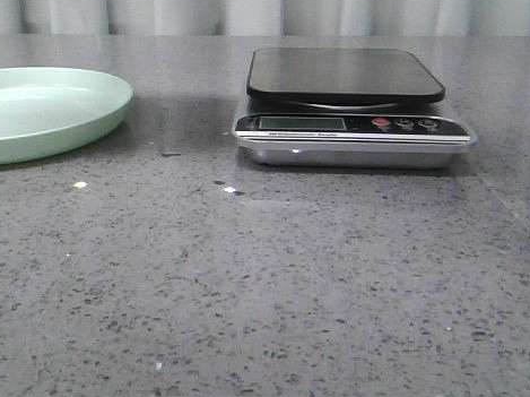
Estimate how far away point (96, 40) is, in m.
0.771
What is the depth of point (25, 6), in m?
0.810
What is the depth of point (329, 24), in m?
0.818
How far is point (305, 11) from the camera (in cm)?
82.8
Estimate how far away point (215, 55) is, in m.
0.841
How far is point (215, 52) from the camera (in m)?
0.835
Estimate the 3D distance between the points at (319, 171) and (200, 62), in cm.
51.1
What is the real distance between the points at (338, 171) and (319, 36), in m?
0.543
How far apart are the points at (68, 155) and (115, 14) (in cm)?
51.5
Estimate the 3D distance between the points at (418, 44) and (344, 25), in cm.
14.1
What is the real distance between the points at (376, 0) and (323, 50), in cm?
10.2
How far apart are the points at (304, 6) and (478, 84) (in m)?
0.298
